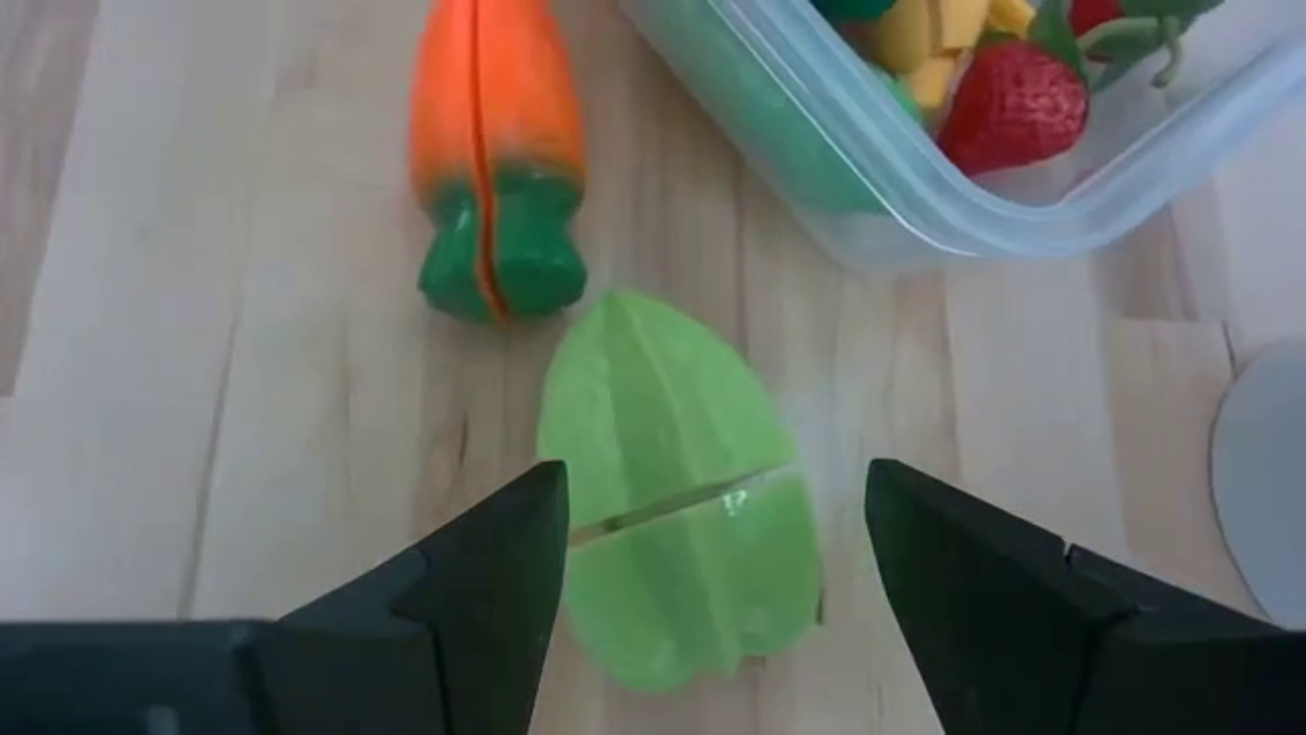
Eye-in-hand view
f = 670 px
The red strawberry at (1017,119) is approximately 3.1cm in width.
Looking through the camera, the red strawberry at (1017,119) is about 16.1cm away.
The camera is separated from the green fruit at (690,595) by 12.0cm.
